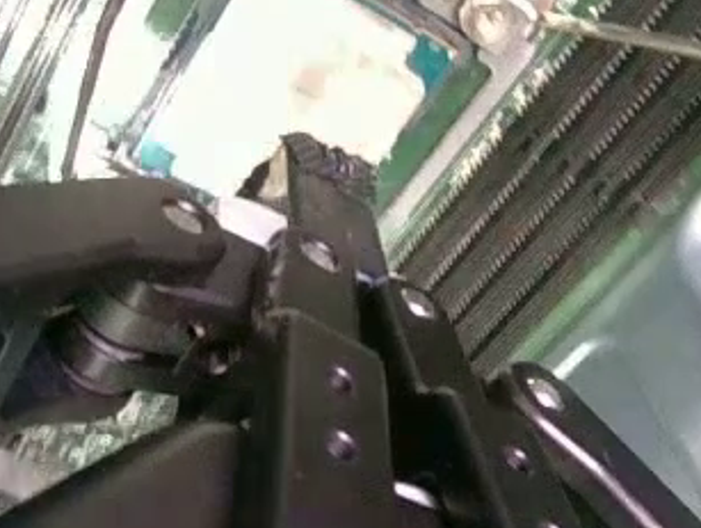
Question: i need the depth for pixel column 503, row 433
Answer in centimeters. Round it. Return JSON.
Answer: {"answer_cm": 10}

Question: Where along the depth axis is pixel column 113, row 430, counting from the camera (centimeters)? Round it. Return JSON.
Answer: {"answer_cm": 23}

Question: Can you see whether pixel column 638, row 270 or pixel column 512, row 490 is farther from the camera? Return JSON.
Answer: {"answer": "pixel column 638, row 270"}

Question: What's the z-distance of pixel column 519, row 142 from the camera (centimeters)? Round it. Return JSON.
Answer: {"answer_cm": 20}

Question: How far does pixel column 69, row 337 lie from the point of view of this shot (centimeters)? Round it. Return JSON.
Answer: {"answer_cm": 10}

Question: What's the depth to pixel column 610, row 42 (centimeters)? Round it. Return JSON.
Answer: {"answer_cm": 19}

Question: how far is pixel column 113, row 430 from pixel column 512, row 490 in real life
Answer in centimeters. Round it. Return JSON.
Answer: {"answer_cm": 16}

